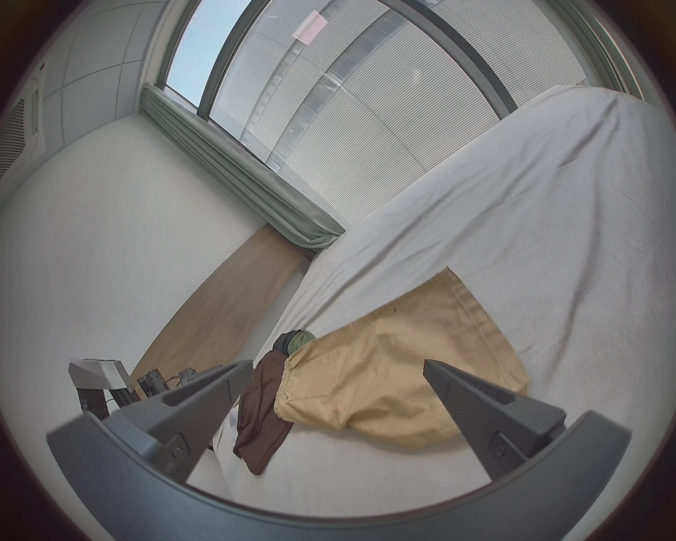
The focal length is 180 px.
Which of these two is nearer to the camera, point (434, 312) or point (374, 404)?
point (374, 404)

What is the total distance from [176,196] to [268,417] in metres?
1.480

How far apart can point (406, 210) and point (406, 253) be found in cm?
30.2

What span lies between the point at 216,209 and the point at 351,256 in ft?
3.582

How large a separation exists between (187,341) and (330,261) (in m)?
0.882

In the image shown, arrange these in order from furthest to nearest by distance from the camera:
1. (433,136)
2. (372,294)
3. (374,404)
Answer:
(433,136)
(372,294)
(374,404)

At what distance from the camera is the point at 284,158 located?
118.6 centimetres

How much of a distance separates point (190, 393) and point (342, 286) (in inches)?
23.53

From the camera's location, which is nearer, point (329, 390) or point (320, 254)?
point (329, 390)

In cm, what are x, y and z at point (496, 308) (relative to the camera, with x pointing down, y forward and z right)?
(5.2, 20.3, 22.3)

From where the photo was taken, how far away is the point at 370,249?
713mm

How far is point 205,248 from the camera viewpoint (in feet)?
3.325

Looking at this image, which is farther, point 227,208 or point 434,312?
point 227,208

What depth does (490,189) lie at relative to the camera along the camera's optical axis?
0.355 m

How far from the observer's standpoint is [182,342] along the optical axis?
707 mm

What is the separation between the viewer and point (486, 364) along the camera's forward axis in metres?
0.162

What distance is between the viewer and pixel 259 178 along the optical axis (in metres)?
1.135

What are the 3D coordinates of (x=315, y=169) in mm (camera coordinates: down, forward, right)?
(-709, 1182, -150)

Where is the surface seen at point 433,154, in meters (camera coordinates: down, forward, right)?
(-0.675, 0.878, 0.563)

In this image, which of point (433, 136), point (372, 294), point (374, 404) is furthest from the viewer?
point (433, 136)

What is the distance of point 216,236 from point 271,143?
777 mm

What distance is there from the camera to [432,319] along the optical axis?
28.0 cm

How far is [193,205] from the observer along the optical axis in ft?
3.477
